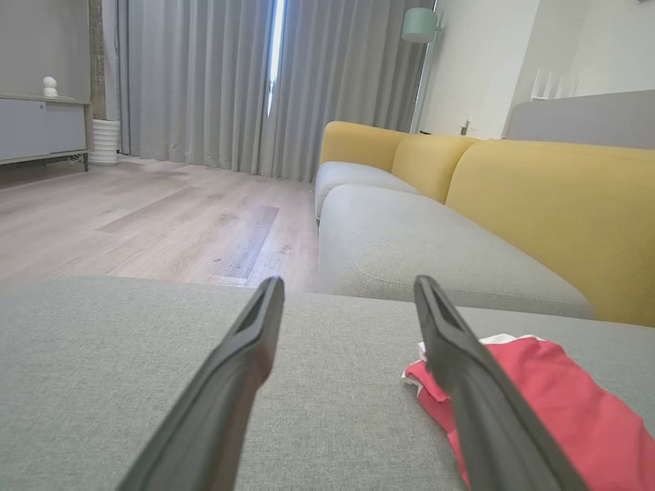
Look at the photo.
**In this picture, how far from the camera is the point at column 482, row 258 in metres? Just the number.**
0.74

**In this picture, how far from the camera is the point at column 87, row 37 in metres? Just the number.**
2.70

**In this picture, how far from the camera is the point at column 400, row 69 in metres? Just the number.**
3.41

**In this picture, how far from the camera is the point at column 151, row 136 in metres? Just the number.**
3.52

